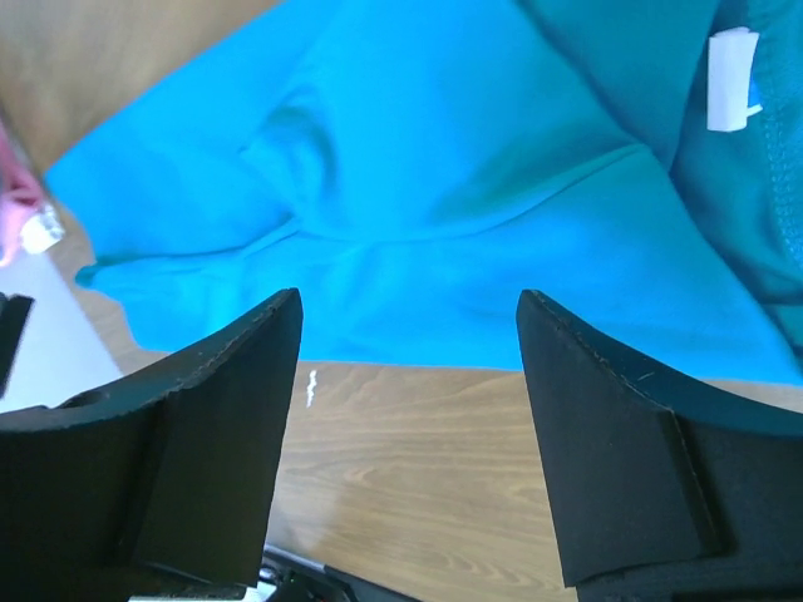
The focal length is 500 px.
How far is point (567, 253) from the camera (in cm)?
21.0
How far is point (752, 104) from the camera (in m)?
0.159
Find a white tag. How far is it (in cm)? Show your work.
Position in the image: (732, 47)
Opposite edges: (734, 29), (734, 131)
Size in the image = 131 - 29 = 102 px
Actual size: about 3.0 cm
Distance = focal length * actual size / size in the image = 500 * 3.0 / 102 = 14.7 cm
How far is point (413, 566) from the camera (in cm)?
44.5
